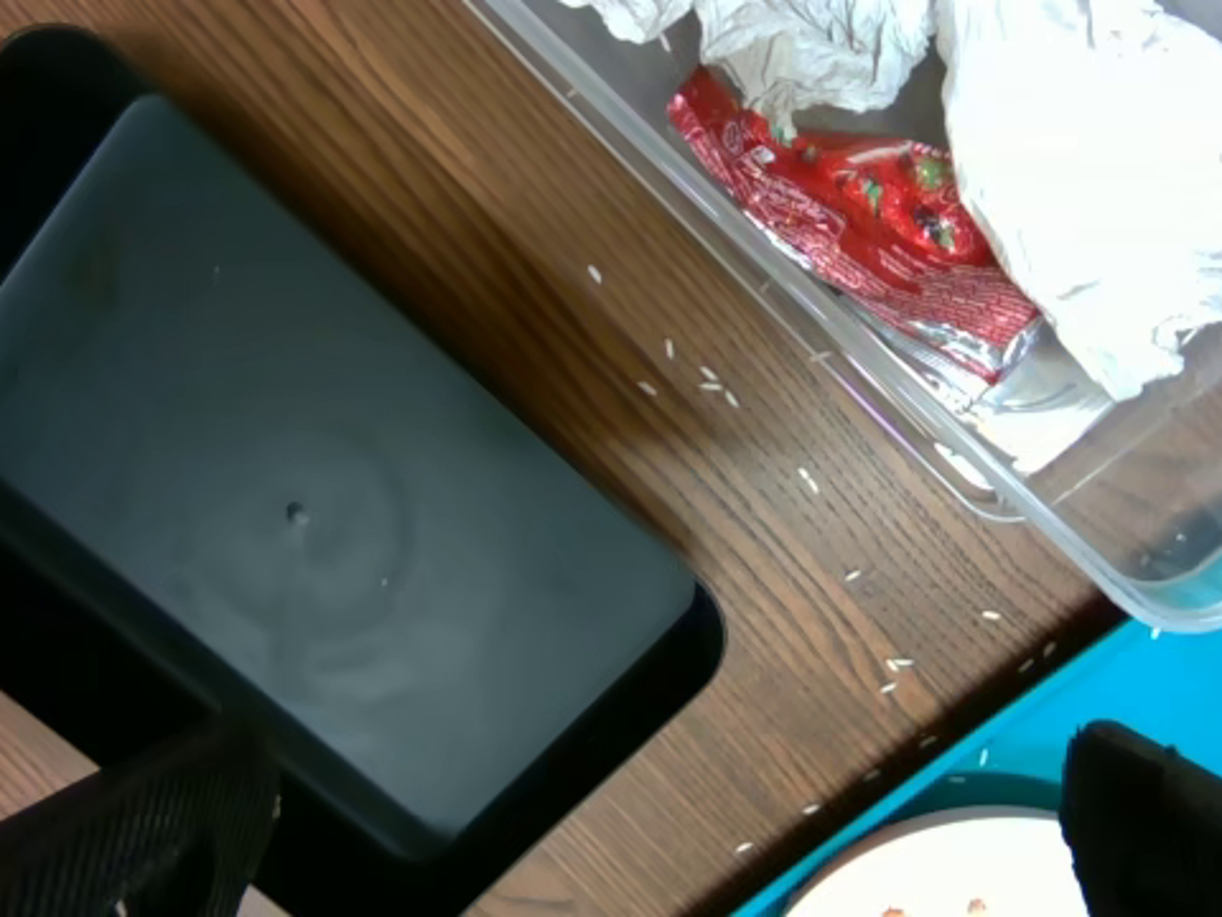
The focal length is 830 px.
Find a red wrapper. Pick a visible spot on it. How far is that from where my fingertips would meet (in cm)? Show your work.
Where the fingertips would meet: at (662, 753), depth ≈ 9.5 cm
Red wrapper: at (849, 199), depth ≈ 23.2 cm
Ahead = object depth − fingertip depth = 23.2 − 9.5 = 13.7 cm
Right of the fingertips ≈ 5.1 cm
Down from the fingertips ≈ -10.7 cm
Straight-line distance = √(ahead² + right² + down²) = √(13.7² + 5.1² + (-10.7)²) = 18.1 cm
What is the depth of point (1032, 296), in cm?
22.6
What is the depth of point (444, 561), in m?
0.293
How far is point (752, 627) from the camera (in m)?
0.296
